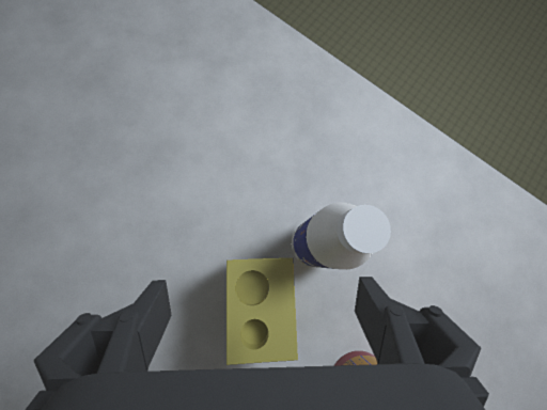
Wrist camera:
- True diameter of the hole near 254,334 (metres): 0.02 meters
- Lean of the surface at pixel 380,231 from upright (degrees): 90 deg
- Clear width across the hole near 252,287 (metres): 0.03 meters
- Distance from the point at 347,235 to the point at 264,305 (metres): 0.10 meters
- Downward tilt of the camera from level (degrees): 78 deg
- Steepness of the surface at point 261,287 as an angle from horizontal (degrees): 1 deg
